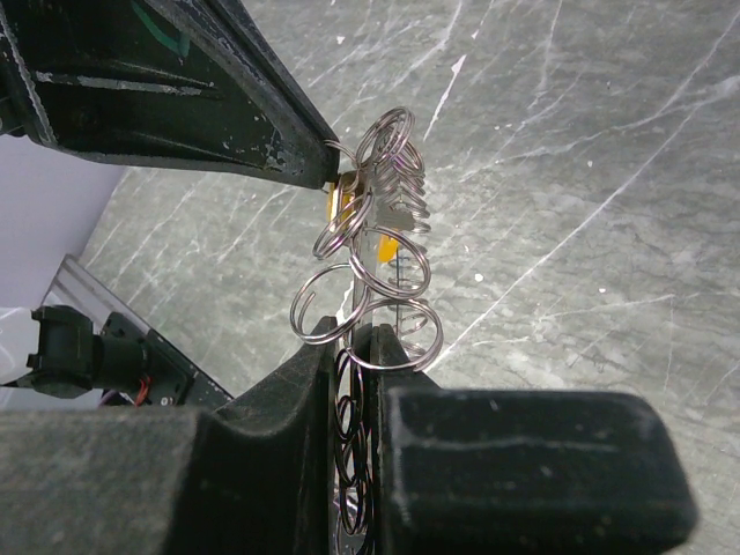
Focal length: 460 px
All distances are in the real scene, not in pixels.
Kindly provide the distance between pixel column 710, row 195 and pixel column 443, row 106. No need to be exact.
About 25 centimeters, straight-line.
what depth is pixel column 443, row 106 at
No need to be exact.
46 centimeters from the camera.
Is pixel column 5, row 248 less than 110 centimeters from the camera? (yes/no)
yes
